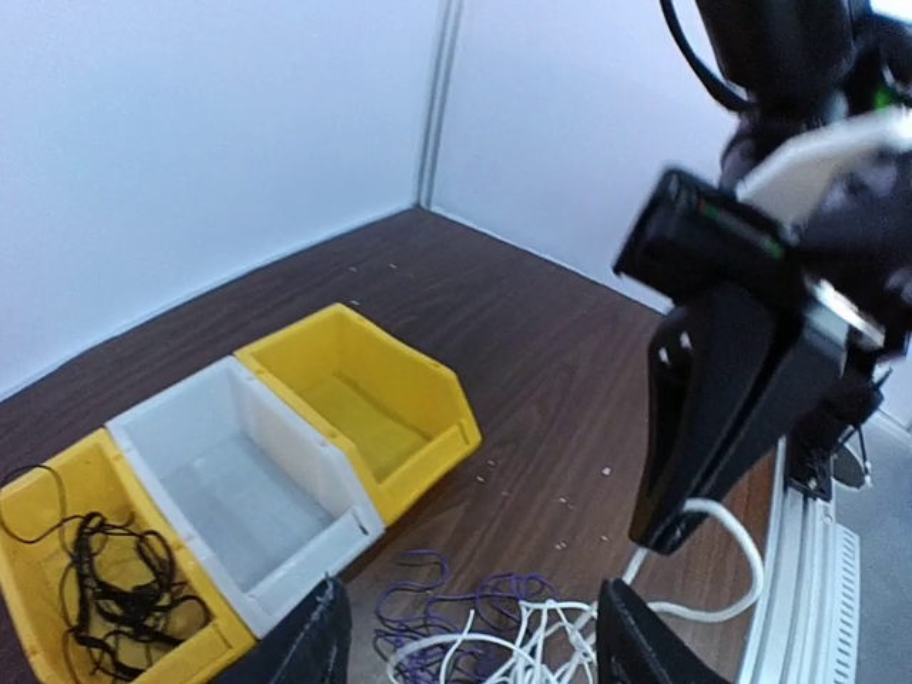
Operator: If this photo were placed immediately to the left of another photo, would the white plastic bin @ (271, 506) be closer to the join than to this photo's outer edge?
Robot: no
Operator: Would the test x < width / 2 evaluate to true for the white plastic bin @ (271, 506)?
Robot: yes
